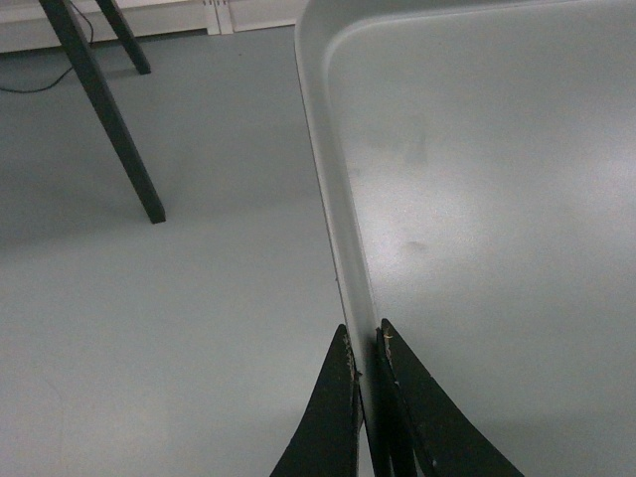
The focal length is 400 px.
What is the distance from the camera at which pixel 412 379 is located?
3.03 inches

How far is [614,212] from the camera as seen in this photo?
0.116 metres

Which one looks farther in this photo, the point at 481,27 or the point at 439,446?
the point at 481,27

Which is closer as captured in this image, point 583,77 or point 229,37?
point 583,77

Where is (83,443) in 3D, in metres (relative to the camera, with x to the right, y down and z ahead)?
(-0.486, 0.405, 0.810)

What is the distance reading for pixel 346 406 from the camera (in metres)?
0.070

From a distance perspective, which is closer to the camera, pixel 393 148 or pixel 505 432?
pixel 505 432

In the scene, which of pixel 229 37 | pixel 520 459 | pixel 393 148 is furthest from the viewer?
pixel 229 37

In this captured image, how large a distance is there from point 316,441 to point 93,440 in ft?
3.138

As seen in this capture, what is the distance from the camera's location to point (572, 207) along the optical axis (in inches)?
4.60

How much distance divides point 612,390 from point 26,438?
104.9cm

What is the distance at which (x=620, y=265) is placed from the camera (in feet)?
0.362

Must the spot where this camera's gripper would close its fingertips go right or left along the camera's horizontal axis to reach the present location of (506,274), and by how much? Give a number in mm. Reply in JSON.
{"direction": "right", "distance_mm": 42}

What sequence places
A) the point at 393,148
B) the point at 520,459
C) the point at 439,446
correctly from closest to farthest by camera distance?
the point at 439,446, the point at 520,459, the point at 393,148

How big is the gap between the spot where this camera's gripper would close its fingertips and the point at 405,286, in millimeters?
19

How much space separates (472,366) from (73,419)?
98.0cm

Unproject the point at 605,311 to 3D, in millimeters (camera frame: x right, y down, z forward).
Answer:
(76, 18, 106)

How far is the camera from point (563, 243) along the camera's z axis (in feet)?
0.371

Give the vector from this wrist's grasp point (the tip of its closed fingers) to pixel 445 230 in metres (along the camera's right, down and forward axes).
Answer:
(0.026, -0.027, 0.015)

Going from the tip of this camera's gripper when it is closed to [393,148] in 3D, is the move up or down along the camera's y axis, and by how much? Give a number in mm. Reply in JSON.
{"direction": "up", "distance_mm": 53}

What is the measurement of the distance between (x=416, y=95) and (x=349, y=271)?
0.069 m

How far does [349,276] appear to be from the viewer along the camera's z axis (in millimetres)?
100

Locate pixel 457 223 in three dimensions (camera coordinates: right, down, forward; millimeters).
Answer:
(39, -7, 116)

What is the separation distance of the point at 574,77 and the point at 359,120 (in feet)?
0.244

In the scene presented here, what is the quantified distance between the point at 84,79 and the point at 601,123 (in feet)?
2.927

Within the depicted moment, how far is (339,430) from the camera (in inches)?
2.64

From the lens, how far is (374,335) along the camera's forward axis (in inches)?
3.66
